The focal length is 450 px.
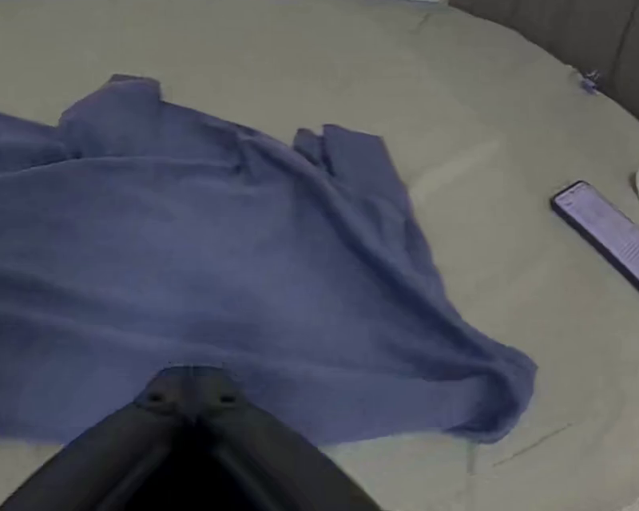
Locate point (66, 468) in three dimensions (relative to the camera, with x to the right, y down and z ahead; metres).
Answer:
(-0.040, 0.039, 0.065)

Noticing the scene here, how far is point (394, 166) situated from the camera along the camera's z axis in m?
0.441

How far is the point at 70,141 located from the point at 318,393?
0.969 ft

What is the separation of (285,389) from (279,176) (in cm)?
19.1

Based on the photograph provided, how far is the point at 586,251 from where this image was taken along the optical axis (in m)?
0.408

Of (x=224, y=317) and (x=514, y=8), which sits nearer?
(x=224, y=317)

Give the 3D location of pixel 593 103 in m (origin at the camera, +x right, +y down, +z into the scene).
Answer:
(0.449, -0.210, 0.626)

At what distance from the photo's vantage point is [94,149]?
1.135 feet

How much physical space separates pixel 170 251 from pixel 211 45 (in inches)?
17.26

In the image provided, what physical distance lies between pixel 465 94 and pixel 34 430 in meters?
0.609

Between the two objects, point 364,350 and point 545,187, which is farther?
point 545,187

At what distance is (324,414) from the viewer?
0.248 m

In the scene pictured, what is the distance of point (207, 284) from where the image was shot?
0.285 meters

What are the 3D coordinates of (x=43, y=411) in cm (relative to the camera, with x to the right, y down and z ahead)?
(-13.4, 8.7, 19.7)

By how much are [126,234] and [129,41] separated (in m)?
0.448

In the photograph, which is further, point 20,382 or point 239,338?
point 239,338

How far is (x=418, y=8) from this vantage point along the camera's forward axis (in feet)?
3.151

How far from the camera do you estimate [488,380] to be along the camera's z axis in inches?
10.86

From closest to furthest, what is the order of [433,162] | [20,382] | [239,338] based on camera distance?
[20,382] → [239,338] → [433,162]

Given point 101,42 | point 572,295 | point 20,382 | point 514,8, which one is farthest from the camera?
point 514,8

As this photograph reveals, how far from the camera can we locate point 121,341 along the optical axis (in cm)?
22.9

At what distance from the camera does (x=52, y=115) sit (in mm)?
397

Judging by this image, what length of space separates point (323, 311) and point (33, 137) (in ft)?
0.955
